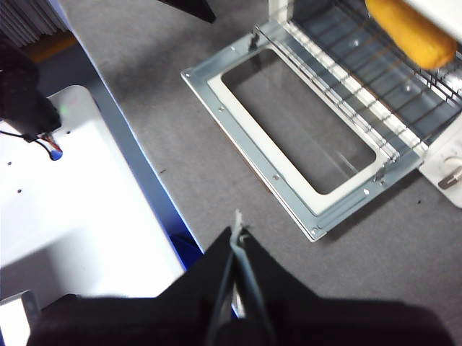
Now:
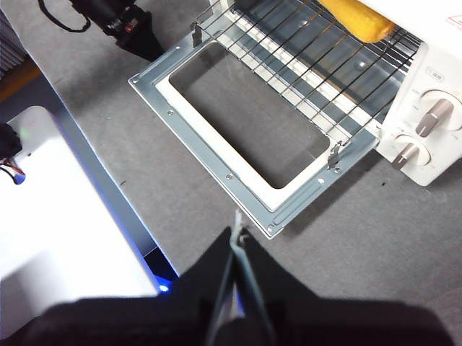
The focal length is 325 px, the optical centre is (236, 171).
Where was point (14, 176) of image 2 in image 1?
[50, 151]
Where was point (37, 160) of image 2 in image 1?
[75, 139]
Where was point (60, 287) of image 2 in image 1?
[92, 266]
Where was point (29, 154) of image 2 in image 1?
[68, 132]
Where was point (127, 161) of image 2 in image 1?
[169, 150]
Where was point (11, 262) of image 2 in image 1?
[40, 236]
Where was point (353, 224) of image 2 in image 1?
[388, 237]
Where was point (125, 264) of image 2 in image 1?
[160, 251]
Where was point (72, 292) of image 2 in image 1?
[102, 271]
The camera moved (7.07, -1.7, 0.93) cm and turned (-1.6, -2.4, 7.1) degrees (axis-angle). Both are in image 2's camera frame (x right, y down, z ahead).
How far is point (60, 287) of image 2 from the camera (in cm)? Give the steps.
Same point in image 1: (92, 266)
Lens distortion: small
Without the rotation = (92, 266) rotated by (1.6, 2.4, -7.1) degrees = (121, 271)
Disparity in x = 121 - 60 = 61 px
Pixels from centre = 121 - 236 = -115 px
Depth = (focal length * move right - pixels from centre * move ahead) / disparity = (325 * 7.07 - (-115) * 0.93) / 61 = (2297.75 - (-106.95)) / 61 = 2404.7 / 61 = 39.4 cm
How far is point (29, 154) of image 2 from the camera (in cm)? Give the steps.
Same point in image 1: (68, 132)
Lens distortion: small
Without the rotation = (68, 132) rotated by (1.6, 2.4, -7.1) degrees = (80, 144)
Disparity in x = 80 - 29 = 51 px
Pixels from centre = 80 - 236 = -156 px
Depth = (focal length * move right - pixels from centre * move ahead) / disparity = (325 * 7.07 - (-156) * 0.93) / 51 = (2297.75 - (-145.08)) / 51 = 2442.83 / 51 = 47.9 cm
